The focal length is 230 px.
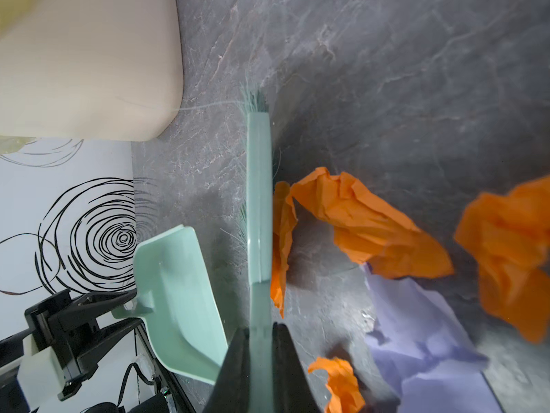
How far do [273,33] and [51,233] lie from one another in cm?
62.2

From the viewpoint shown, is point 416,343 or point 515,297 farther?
point 416,343

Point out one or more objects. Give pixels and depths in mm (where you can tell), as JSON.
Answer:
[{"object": "lavender wad", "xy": [419, 329], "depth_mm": 113}, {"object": "mint-green brush", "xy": [259, 200]}]

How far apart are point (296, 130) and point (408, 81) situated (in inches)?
2.78

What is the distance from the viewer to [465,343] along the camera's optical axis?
103mm

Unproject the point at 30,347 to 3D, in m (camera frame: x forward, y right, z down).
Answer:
(0.208, -0.238, 0.128)

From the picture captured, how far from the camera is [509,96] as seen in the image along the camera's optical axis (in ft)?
0.302

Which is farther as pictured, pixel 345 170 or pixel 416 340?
pixel 345 170

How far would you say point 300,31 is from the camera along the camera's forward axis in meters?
0.157

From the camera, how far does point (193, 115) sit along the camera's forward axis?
0.913 ft

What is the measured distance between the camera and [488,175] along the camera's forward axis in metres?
0.098

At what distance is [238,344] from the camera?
0.259ft

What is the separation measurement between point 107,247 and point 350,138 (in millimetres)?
654

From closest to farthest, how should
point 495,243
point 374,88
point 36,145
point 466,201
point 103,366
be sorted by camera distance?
point 495,243 < point 466,201 < point 374,88 < point 36,145 < point 103,366

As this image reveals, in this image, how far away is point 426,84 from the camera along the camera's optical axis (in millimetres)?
110

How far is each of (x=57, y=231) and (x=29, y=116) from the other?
398mm

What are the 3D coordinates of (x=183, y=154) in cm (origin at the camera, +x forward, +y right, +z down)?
(31.0, -12.8, -6.8)

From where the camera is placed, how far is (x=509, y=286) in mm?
78
